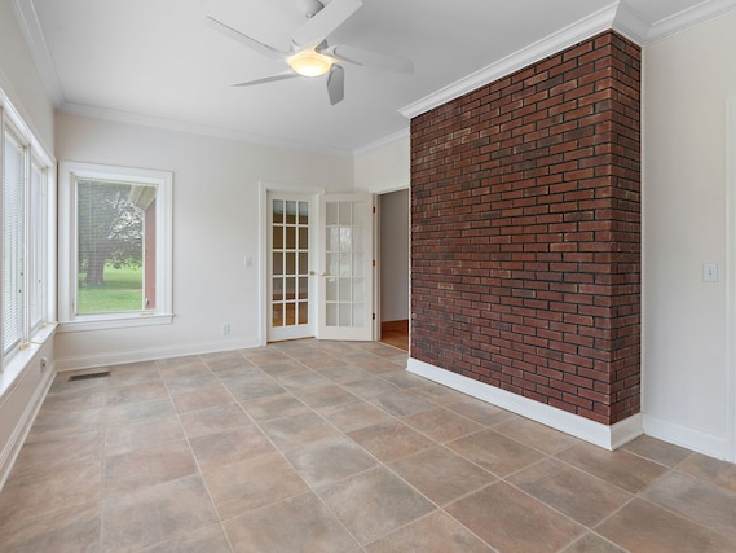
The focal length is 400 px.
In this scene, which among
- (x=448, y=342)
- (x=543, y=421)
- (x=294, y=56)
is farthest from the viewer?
(x=448, y=342)

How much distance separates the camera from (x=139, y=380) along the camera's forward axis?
361cm

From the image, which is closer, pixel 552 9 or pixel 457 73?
pixel 552 9

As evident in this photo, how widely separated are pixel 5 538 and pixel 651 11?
4.13m

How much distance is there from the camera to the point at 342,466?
2.20 metres

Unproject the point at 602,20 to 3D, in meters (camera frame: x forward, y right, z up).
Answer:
(2.42, 1.37, 1.51)

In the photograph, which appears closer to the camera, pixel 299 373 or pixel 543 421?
pixel 543 421

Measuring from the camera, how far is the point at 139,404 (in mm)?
3035

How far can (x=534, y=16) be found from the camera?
248 centimetres

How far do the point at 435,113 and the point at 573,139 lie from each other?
1.42m

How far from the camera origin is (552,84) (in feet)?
9.04

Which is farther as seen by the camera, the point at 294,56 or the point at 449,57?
the point at 449,57

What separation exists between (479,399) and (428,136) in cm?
235

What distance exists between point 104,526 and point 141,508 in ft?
0.50

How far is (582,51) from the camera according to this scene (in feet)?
8.50

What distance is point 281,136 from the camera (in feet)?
15.9

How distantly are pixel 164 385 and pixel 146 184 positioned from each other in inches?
85.7

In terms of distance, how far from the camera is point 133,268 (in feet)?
14.1

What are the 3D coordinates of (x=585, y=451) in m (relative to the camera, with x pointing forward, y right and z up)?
(2.42, 1.27, -1.03)

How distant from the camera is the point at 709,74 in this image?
2.37 m

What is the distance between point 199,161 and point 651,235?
4272mm

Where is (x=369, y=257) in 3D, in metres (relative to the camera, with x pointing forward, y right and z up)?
(5.28, 0.01, 0.25)

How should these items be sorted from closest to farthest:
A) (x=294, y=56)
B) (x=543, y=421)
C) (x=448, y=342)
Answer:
(x=294, y=56), (x=543, y=421), (x=448, y=342)
